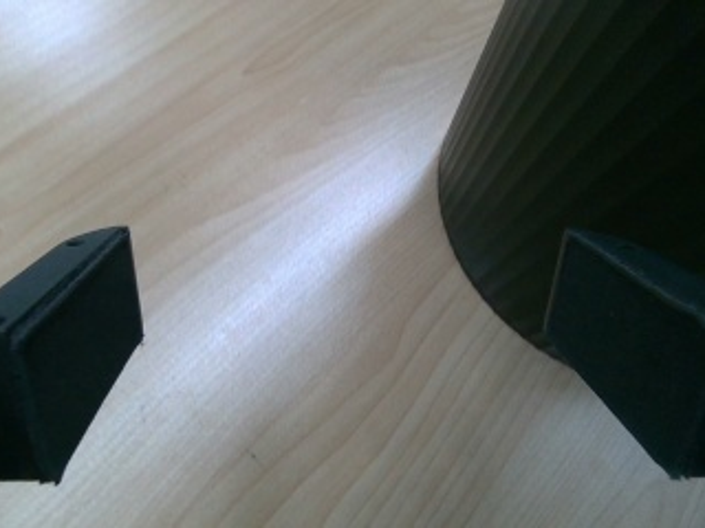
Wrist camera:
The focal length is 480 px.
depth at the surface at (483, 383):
0.226 metres.
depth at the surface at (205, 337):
0.214 metres.
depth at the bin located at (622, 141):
0.132 metres.
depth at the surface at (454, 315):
0.236 metres.
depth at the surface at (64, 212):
0.225 metres.
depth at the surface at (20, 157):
0.232 metres.
